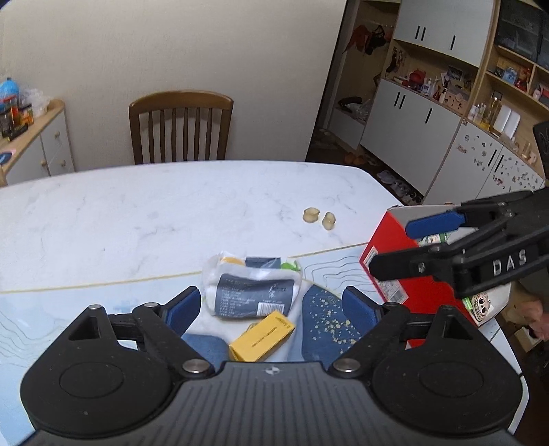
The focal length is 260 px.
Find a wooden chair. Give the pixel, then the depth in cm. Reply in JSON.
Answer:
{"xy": [180, 101], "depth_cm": 94.0}

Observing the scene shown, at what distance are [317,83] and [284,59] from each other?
0.24 m

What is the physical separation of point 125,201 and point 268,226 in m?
0.27

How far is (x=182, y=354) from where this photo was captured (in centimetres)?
6.4

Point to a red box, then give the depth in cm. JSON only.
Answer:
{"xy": [429, 294], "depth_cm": 27.3}

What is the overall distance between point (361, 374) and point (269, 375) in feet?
0.08

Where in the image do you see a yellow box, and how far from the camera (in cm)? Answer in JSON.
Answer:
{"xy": [263, 336], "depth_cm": 25.2}

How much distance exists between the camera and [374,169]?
258.7 cm

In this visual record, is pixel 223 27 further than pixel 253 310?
Yes

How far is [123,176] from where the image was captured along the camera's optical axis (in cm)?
46.5

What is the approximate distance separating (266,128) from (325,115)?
6.787 ft

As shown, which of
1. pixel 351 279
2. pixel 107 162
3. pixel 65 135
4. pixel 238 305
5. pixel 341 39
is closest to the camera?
pixel 238 305

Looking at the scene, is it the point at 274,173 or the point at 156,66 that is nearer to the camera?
the point at 274,173

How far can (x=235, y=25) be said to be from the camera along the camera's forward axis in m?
0.85

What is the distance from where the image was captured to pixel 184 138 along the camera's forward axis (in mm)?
1079

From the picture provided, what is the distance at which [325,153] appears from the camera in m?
2.68

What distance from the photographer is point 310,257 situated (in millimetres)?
397

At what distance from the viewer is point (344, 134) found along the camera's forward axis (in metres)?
2.82

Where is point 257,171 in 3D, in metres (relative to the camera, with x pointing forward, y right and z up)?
(0.565, -0.033, 0.129)

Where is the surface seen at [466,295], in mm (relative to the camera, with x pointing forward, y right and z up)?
(90, 89, -31)
